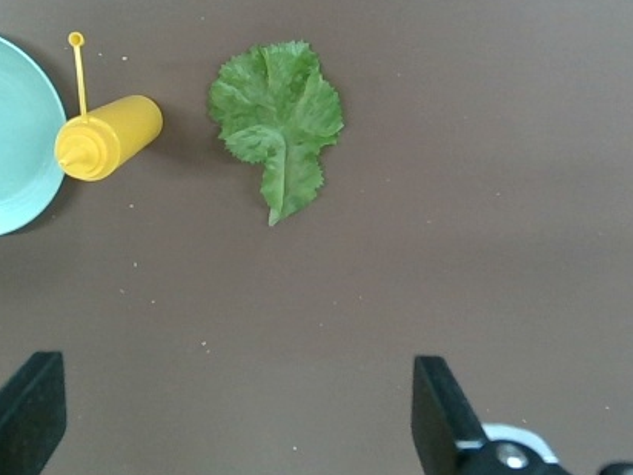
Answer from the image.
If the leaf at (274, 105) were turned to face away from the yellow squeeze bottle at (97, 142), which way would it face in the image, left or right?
Right
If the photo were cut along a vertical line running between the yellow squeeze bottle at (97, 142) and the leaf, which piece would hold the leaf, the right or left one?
Right
